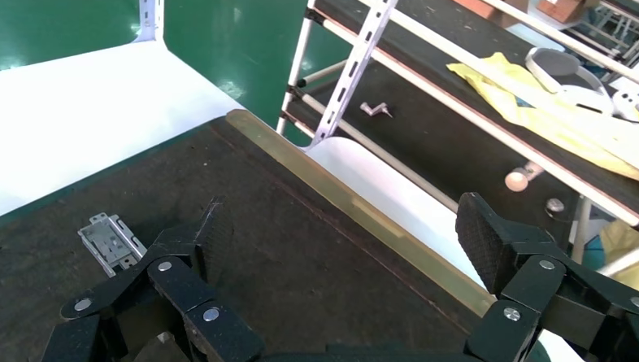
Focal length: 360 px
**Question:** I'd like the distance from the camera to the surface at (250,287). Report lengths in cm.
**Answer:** ~34.9 cm

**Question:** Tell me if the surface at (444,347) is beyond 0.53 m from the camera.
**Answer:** no

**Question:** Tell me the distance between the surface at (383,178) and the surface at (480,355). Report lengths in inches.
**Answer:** ~19.8 in

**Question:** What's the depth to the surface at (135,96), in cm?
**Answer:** ~57.0 cm

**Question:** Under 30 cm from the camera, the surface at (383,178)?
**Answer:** no

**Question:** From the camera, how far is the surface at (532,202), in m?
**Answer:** ~1.320 m

